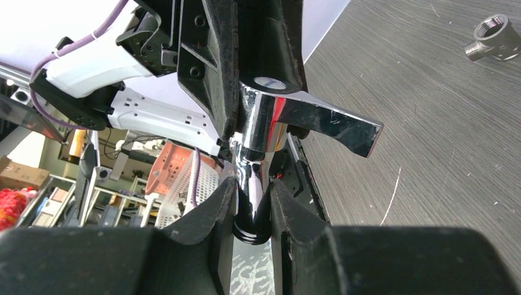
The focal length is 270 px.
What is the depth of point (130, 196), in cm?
433.4
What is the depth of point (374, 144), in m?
0.108
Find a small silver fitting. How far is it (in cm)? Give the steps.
Pixel: (496, 43)
Opposite edges: (492, 16), (492, 56)
Size in the image = 56 - 16 = 40 px
True size ~ 3.8 cm
Depth = focal length * true size / size in the image = 270 * 3.8 / 40 = 25.6 cm
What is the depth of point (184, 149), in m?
0.899
